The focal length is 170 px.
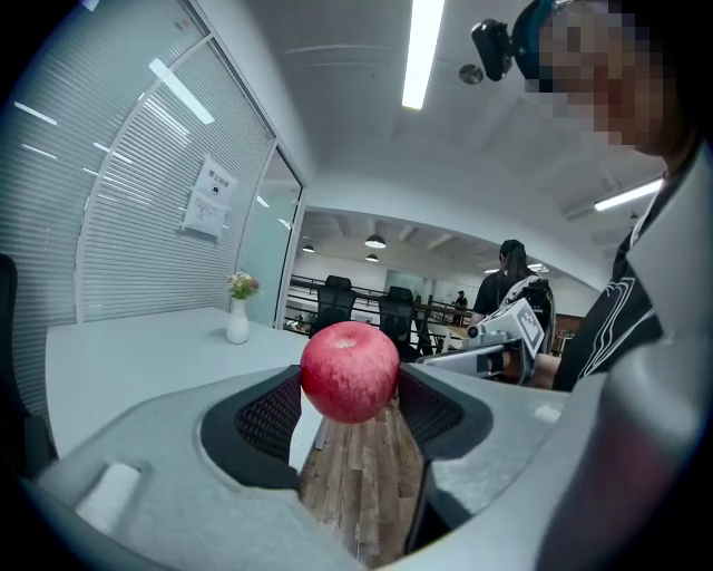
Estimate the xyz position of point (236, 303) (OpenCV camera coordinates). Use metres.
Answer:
(-0.523, 0.088, 0.650)

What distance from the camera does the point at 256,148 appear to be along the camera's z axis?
1110mm

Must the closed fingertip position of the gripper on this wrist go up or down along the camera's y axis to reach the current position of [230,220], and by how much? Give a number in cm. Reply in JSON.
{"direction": "up", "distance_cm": 55.2}

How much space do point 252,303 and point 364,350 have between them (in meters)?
1.972

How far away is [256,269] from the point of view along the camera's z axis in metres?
1.672

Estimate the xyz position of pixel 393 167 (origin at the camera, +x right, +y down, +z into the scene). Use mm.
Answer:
(615, -1864, 2347)

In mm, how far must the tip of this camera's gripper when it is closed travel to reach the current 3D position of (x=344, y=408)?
36

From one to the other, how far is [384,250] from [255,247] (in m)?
3.255

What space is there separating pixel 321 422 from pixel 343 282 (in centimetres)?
197.5

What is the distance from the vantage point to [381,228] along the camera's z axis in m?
4.112

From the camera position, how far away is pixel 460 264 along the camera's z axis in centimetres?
415.8

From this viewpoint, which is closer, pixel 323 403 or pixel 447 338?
pixel 323 403

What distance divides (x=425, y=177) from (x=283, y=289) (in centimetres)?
279.2

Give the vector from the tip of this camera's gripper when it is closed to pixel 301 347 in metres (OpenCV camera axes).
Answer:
(-0.279, 0.265, 0.681)

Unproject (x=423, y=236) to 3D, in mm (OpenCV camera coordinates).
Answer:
(1762, -1213, 4066)

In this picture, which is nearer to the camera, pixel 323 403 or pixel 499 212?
pixel 323 403

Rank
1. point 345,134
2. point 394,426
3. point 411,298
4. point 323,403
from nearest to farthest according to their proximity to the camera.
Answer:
point 323,403 → point 394,426 → point 411,298 → point 345,134

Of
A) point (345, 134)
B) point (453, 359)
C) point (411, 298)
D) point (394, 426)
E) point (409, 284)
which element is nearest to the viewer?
point (453, 359)

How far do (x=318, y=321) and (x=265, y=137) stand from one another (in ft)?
6.868

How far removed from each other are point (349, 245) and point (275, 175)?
9.120 ft

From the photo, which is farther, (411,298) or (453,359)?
(411,298)

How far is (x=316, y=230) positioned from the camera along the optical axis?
428.2 cm

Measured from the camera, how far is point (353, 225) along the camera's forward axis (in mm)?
4227

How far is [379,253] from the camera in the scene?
425.2 centimetres

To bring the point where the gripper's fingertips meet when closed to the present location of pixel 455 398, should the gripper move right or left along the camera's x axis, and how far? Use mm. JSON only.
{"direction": "right", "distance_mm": 29}

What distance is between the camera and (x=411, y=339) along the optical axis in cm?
223.9

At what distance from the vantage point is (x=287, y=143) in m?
1.480
